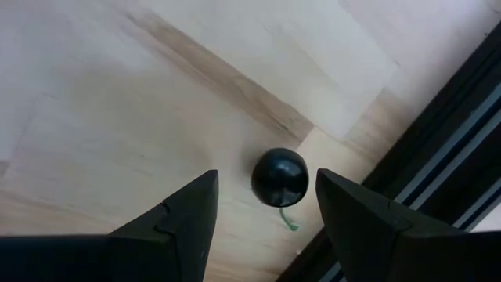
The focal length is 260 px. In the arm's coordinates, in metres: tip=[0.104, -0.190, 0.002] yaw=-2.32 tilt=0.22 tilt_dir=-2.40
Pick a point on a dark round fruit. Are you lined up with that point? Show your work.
Dark round fruit: pixel (279, 178)
Spot straight below the gripper: (274, 183)
Offset right in the image ~ 0.000 m
Offset up in the image ~ 0.004 m
Image right, in the arm's axes = (cos(yaw), sin(yaw)) = (cos(-2.32), sin(-2.32)) = (-0.681, -0.732)
Image up, in the arm's axes = (-sin(yaw), cos(yaw)) = (0.732, -0.681)
Move = offset right * image right + offset up * image up = 0.000 * (-0.681, -0.732) + 0.004 * (0.732, -0.681) = (0.003, -0.003) m
Target = tip + move = (0.104, -0.190) + (0.003, -0.003) = (0.107, -0.193) m
Length of the move = sqrt(0.003**2 + (-0.003)**2) = 0.004 m
Lined up (within 0.02 m)? 0.004 < 0.02, so yes
